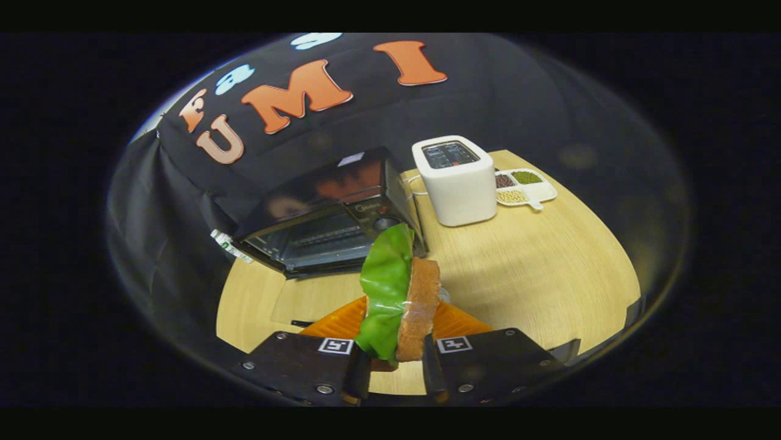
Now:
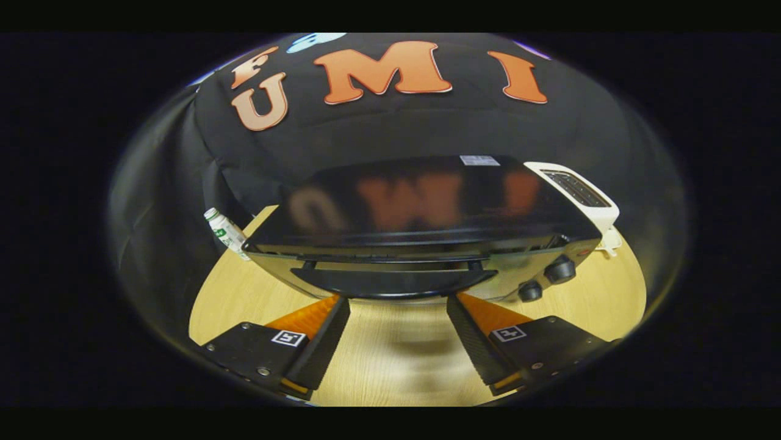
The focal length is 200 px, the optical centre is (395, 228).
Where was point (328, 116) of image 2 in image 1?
[274, 142]
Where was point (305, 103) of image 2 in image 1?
[253, 136]
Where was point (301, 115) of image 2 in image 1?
[254, 145]
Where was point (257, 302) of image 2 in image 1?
[258, 290]
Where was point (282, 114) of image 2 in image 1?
[241, 148]
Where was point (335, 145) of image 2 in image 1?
[289, 163]
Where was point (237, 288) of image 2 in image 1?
[244, 286]
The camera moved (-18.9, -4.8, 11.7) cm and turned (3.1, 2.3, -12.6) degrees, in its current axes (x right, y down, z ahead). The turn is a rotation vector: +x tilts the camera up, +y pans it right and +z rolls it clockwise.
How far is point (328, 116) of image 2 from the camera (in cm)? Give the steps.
Same point in image 1: (274, 142)
Lens distortion: too large to triangulate
Depth by eye ≈ 48.8 cm
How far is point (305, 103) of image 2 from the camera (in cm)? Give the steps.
Same point in image 1: (253, 136)
Lens distortion: too large to triangulate
Depth by eye ≈ 45.2 cm
